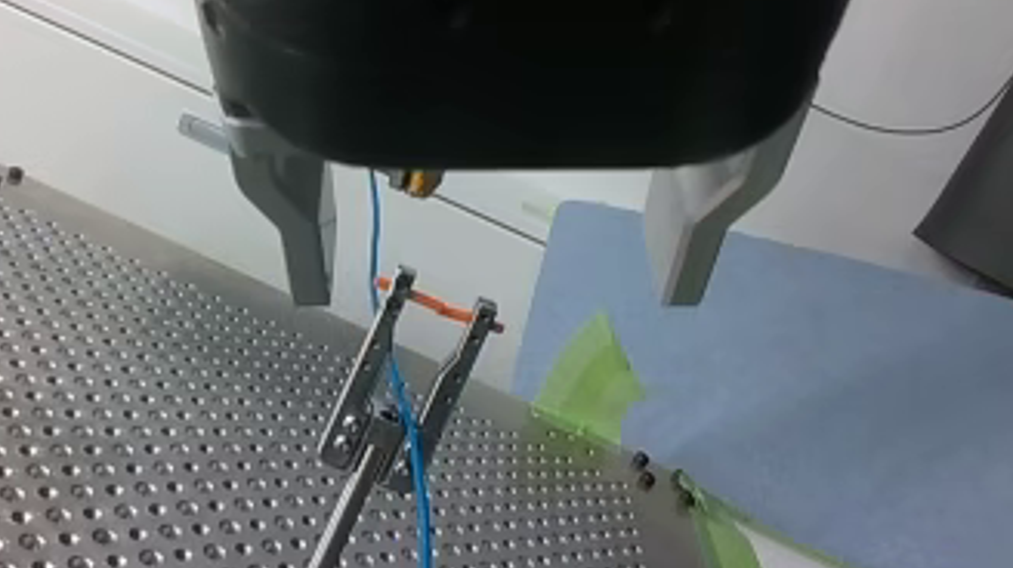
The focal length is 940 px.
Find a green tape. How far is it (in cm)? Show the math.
Pixel: (591, 393)
Endpoints: (561, 358), (640, 400)
Size in pixels = sqrt((640 - 561)**2 + (400 - 358)**2) = 89 px
Physical size ~ 7.0 cm
Distance = focal length * physical size / size in pixels = 940 * 7.0 / 89 = 73.9 cm
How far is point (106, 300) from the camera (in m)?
0.562
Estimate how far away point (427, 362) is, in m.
0.684
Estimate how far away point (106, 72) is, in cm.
112.8
